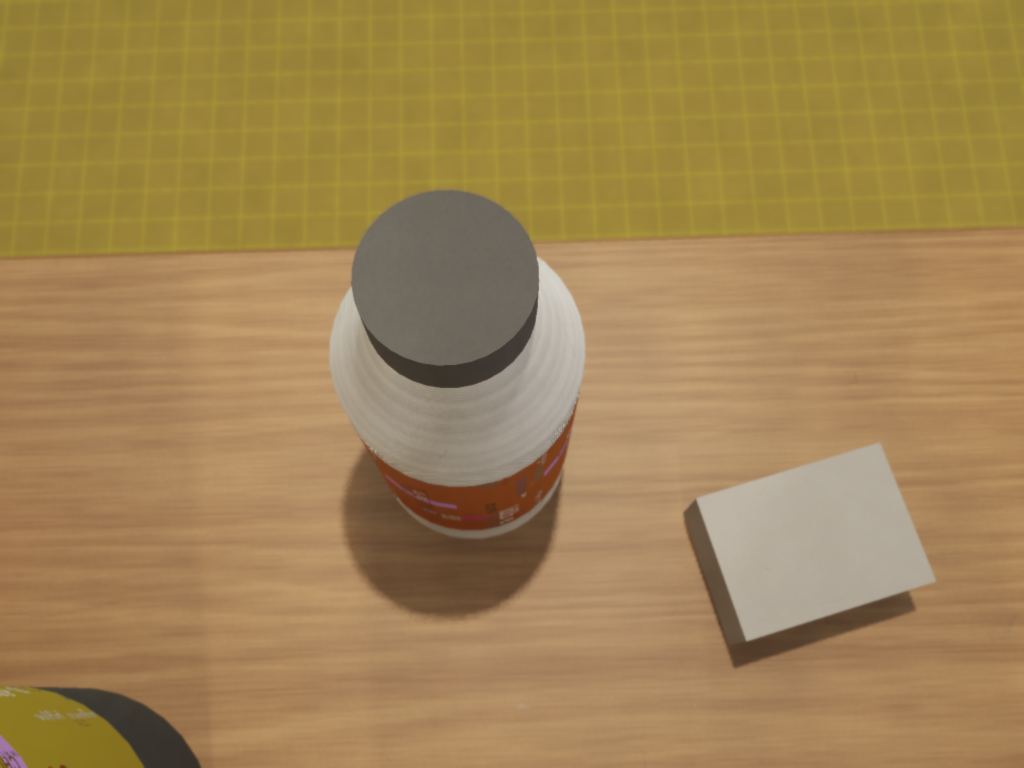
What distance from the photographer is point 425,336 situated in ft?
0.558

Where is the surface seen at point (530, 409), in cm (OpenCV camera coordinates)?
(0.3, 0.5, 19.6)

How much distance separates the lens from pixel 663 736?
0.890ft

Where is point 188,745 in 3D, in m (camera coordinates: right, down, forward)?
(-0.081, 0.090, 0.271)

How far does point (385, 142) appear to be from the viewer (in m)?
1.190

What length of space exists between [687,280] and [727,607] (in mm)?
92

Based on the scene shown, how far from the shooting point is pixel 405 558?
0.931 ft

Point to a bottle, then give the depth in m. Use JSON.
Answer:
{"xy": [459, 362], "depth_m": 0.169}

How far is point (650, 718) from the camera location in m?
0.273

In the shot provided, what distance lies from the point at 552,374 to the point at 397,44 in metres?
1.104

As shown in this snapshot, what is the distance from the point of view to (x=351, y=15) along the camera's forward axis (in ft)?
4.049

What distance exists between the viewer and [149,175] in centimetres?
117.9

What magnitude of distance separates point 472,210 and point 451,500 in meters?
0.075

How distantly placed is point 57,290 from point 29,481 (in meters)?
0.054

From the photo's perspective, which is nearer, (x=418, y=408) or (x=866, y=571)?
(x=418, y=408)

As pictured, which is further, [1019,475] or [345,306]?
[1019,475]

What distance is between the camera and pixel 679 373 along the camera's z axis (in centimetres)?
29.7

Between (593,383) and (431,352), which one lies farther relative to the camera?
(593,383)
